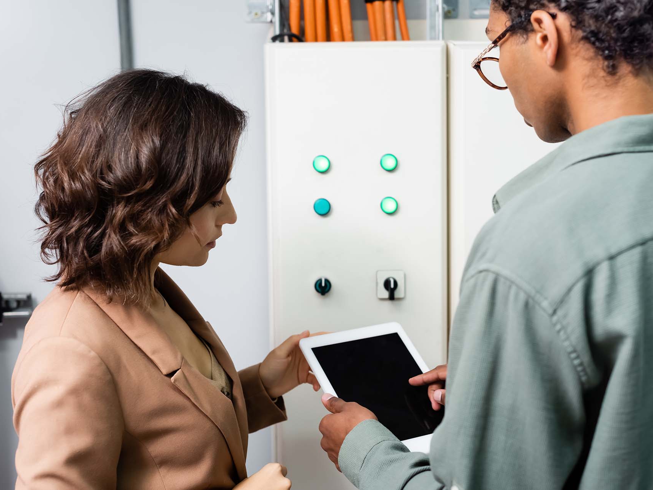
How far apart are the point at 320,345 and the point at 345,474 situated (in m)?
0.35

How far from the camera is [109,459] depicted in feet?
2.41

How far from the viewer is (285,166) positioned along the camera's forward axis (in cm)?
129

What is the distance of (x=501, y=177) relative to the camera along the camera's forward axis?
1283 millimetres

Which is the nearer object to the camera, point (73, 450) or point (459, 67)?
point (73, 450)

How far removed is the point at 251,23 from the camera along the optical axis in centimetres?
154

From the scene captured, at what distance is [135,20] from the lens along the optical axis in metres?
1.56

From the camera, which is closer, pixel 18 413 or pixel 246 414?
pixel 18 413

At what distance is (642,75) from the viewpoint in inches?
22.8

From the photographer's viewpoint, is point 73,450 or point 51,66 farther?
point 51,66

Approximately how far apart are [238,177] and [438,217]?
2.04ft

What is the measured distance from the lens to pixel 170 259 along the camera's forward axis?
938mm

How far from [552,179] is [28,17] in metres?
1.53

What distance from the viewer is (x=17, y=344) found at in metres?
1.64

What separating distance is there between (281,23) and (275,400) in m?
0.92

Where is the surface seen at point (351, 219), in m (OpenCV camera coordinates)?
(0.06, -0.06, 1.30)

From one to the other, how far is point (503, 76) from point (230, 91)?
1.04 meters

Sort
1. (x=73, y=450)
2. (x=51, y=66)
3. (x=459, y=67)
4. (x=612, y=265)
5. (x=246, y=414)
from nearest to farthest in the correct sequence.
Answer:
(x=612, y=265) → (x=73, y=450) → (x=246, y=414) → (x=459, y=67) → (x=51, y=66)

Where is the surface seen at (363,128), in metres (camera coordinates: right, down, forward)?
(0.09, -0.27, 1.28)

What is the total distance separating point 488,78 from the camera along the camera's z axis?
4.11 ft

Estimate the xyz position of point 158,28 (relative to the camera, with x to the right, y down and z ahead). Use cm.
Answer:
(-48, -61, 156)

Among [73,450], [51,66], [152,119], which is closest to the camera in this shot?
[73,450]

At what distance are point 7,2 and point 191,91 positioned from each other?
100 centimetres
